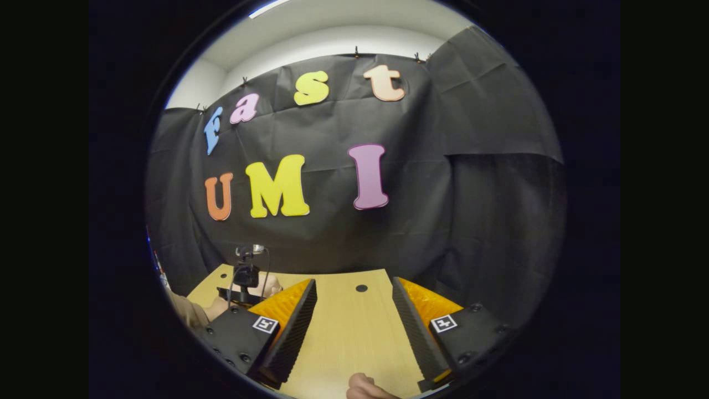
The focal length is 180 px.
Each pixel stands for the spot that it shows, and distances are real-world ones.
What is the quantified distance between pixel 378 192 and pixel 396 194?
0.09 m

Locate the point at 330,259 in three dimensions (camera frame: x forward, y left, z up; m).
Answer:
(0.887, 0.110, -0.246)

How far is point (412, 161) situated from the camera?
30.64 inches

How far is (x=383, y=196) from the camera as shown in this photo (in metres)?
0.81

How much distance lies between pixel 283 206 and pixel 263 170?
22.6 centimetres

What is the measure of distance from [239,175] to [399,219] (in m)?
0.84

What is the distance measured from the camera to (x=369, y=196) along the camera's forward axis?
80.8cm

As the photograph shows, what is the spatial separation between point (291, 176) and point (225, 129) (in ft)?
1.82

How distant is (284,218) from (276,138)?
447mm

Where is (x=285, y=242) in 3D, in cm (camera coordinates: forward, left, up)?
(86.5, 33.9, -14.8)

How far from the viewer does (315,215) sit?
838mm

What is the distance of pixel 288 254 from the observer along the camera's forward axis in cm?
88.1

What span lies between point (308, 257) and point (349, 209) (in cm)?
34.6

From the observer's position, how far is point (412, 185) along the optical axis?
2.648ft

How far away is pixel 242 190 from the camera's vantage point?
799mm

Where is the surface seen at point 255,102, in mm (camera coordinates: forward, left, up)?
(703, 534, 705)

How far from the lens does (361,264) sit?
893 millimetres

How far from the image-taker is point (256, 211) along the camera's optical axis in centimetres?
81.3
